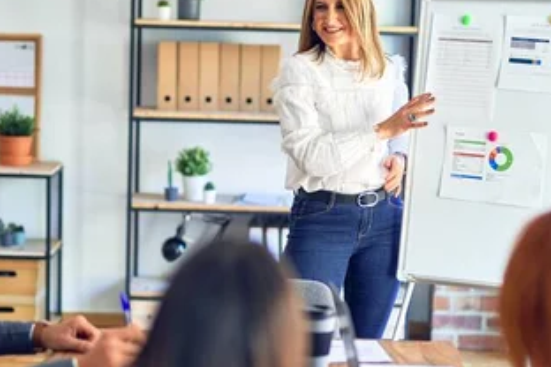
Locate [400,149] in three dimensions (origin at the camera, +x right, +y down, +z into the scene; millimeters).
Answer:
(356, -98, 3968)

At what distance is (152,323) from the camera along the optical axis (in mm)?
1360

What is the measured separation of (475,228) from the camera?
3.98 meters

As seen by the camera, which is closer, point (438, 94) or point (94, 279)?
point (438, 94)

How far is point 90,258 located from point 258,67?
3.77 ft

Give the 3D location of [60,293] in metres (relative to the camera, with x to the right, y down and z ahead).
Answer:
(-0.94, 0.49, 6.10)

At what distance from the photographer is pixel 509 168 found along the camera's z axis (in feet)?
12.9

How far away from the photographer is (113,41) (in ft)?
19.6

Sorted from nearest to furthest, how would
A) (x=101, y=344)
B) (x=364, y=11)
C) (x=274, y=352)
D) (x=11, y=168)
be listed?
(x=274, y=352)
(x=101, y=344)
(x=364, y=11)
(x=11, y=168)

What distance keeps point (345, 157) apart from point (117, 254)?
2.57 meters

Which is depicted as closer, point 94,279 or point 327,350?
point 327,350

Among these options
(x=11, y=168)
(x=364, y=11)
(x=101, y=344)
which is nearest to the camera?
(x=101, y=344)

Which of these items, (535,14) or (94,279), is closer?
(535,14)

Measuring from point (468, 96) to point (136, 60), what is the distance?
2.32 metres

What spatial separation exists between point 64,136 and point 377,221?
2.49m

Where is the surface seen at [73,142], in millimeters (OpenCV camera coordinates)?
(-876, -179, 6034)

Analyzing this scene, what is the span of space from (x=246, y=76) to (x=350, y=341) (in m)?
3.30

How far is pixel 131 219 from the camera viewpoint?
19.3ft

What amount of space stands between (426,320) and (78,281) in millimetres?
1545

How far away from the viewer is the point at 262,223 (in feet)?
18.9

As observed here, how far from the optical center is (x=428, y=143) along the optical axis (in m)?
3.96

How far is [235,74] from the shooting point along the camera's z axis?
5.76m

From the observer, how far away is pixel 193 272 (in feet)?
4.40
